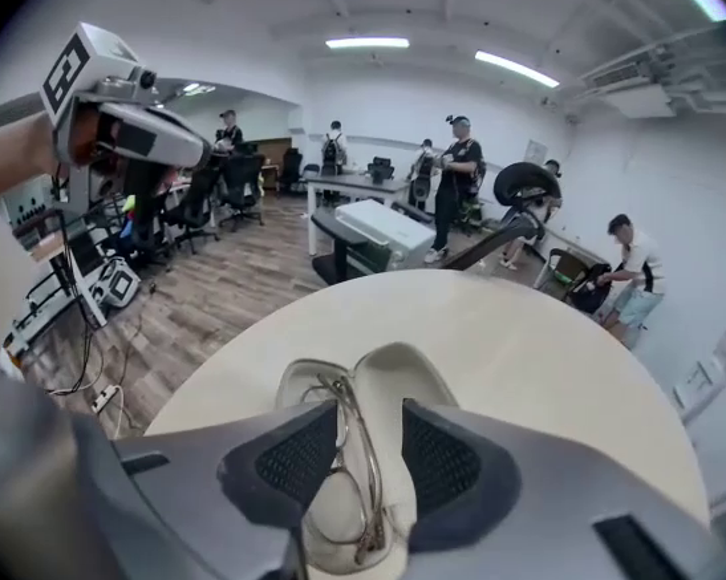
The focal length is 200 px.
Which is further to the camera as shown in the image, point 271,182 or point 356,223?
point 271,182

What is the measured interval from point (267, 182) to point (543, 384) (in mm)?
5311

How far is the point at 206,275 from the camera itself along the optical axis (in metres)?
1.508

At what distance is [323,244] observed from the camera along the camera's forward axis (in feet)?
7.246

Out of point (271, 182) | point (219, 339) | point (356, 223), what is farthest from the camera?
point (271, 182)

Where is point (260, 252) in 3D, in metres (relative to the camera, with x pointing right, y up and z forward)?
(-1.022, 0.378, 1.896)

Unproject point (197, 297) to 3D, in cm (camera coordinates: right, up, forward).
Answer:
(-124.1, -4.3, 127.2)

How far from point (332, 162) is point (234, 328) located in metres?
3.144

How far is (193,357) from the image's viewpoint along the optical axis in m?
0.892

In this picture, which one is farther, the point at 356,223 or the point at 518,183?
the point at 356,223

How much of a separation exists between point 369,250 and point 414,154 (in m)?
3.582

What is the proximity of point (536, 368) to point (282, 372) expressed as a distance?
0.360 m

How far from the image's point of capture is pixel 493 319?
0.321 metres

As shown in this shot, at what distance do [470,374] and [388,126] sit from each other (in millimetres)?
4339

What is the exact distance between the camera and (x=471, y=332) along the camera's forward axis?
0.290 metres

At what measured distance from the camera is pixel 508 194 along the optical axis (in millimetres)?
433

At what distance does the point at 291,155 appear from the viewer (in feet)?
12.234

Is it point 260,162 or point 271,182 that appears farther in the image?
point 271,182

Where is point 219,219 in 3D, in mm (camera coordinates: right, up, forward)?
(-2093, 1046, 2547)

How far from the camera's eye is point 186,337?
0.983m

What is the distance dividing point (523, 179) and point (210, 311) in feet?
5.559

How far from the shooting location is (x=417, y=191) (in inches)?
115.99

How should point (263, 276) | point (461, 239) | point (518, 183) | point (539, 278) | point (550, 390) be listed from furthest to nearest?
1. point (461, 239)
2. point (539, 278)
3. point (263, 276)
4. point (518, 183)
5. point (550, 390)
